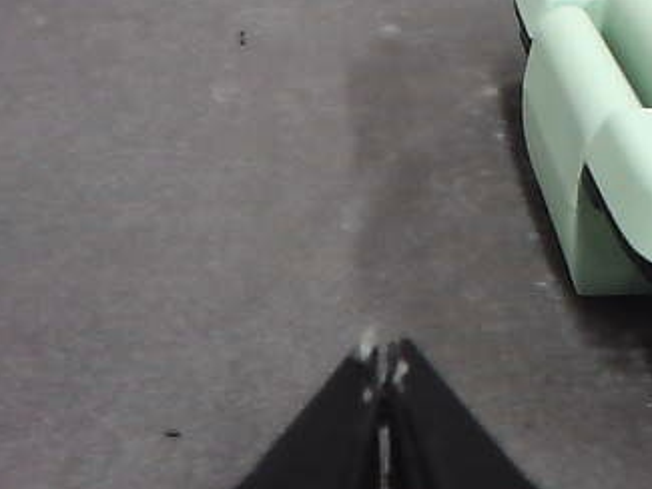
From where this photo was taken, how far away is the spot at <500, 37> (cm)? Approximately 45cm
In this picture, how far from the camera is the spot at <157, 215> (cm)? Approximately 34cm
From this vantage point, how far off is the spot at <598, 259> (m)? Approximately 0.29m
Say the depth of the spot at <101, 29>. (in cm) Approximately 46cm
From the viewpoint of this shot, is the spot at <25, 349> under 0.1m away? No
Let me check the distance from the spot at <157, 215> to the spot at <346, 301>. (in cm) Approximately 8cm
